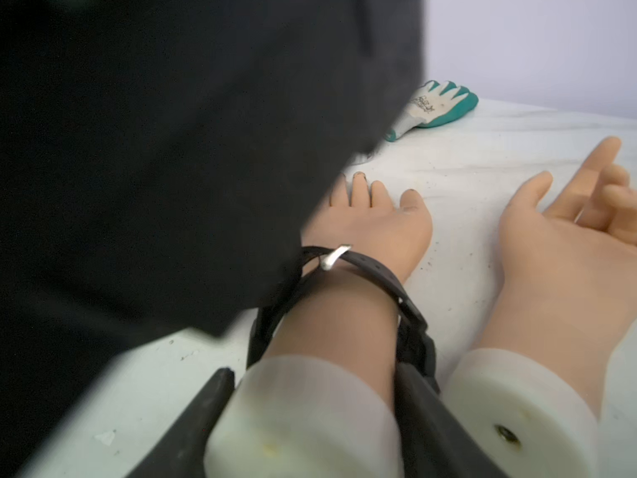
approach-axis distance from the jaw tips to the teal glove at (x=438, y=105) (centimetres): 39.2
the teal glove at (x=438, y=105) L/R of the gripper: right
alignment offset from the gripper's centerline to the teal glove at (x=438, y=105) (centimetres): right: 18.7 / up: 4.3
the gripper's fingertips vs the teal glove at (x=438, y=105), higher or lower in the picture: lower
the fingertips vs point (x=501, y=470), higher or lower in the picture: higher
